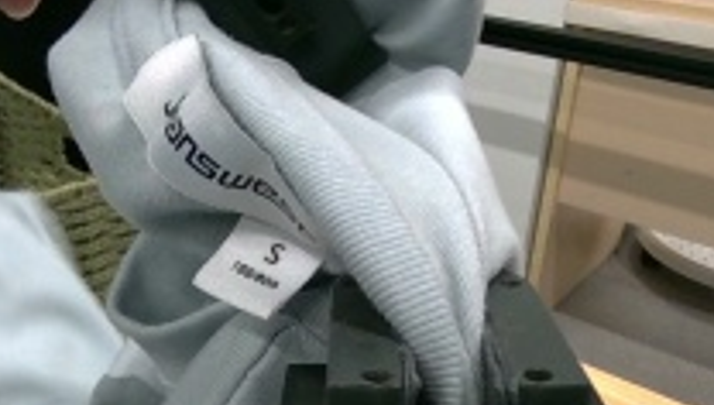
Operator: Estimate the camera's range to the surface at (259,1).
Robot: 152 millimeters
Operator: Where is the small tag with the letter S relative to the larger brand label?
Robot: Just below it
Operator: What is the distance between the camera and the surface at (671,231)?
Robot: 1456 millimeters
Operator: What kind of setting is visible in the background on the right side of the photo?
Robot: Indoors, with light wooden furniture
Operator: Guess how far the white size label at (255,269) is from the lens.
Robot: 126 millimeters
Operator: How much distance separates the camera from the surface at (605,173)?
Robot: 1508 millimeters
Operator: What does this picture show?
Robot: A close-up of a pale grey-blue garment with white labels at its ribbed collar, held near dark gripper jaws in an indoor space.
